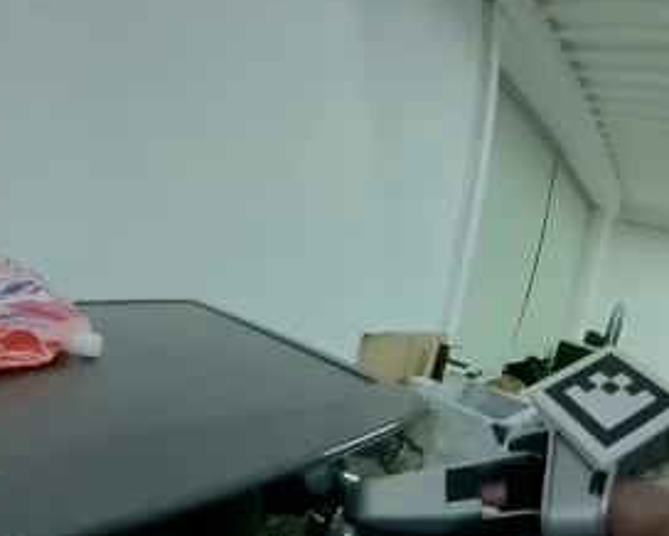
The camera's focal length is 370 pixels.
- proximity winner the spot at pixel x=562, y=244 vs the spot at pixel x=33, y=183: the spot at pixel x=33, y=183
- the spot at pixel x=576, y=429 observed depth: 15.2 centimetres
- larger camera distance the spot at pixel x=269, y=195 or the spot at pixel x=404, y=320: the spot at pixel x=404, y=320
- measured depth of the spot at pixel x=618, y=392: 16.3 centimetres
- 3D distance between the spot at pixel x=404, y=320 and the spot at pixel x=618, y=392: 142.9 centimetres
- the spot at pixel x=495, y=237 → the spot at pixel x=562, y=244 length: 161.5 centimetres
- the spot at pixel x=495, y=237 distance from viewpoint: 236.7 centimetres
